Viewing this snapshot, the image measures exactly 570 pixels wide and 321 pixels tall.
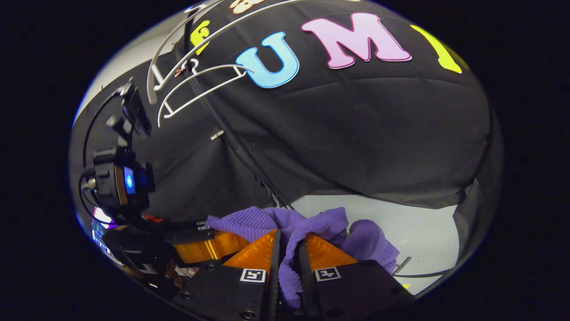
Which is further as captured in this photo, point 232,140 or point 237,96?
point 232,140

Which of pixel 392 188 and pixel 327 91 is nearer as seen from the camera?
pixel 327 91

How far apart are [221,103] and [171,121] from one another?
0.400 meters

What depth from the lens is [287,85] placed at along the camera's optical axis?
1.882 feet

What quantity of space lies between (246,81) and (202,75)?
1.287 feet

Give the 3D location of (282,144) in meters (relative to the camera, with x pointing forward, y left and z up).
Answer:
(0.889, 0.015, 0.109)

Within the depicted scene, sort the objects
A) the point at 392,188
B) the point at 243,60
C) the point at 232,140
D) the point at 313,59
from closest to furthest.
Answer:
the point at 313,59
the point at 243,60
the point at 392,188
the point at 232,140

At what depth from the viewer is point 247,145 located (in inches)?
39.47

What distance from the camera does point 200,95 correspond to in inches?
13.18

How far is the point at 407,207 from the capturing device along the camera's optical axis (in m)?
0.565

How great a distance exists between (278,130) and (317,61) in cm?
46.5

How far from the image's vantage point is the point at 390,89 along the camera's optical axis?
366 millimetres

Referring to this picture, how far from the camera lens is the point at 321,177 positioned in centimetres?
91.2

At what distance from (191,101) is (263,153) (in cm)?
71.9

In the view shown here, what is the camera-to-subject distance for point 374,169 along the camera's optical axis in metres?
0.650

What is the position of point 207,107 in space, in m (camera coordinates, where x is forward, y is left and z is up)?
(0.854, 0.538, 0.424)

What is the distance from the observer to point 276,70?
0.521 m
